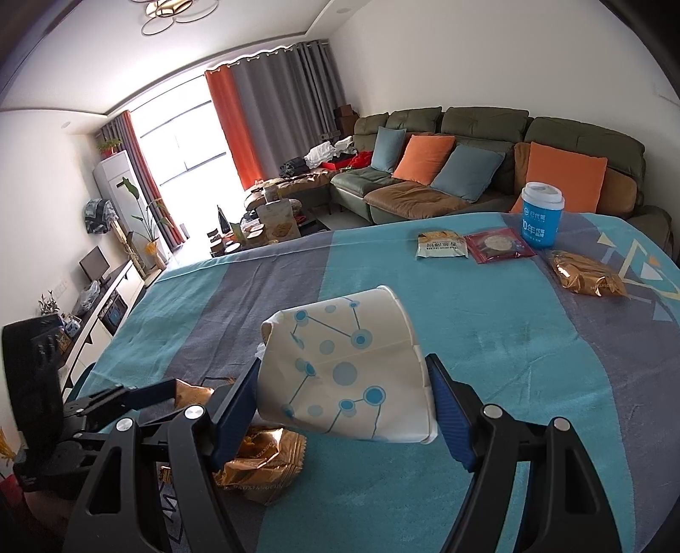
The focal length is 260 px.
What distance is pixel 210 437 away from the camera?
0.211 ft

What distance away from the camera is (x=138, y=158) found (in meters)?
2.865

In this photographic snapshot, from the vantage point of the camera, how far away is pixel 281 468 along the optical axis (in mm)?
123

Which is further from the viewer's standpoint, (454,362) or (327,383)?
(454,362)

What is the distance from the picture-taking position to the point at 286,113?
12.072ft

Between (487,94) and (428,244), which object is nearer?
(428,244)

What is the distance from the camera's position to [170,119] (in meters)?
2.976

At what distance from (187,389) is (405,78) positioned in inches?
131.57

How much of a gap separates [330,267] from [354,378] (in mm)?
220

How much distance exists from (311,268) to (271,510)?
265 mm

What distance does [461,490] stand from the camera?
104 mm

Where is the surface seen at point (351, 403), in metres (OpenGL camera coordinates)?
(0.004, -0.044, -0.099)

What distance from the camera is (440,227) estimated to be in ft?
1.083

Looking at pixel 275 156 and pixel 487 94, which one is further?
pixel 275 156

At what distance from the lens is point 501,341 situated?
0.177m

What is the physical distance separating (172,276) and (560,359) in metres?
0.580

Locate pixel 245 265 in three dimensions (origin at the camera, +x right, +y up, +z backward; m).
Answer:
(-0.146, 0.044, -0.374)
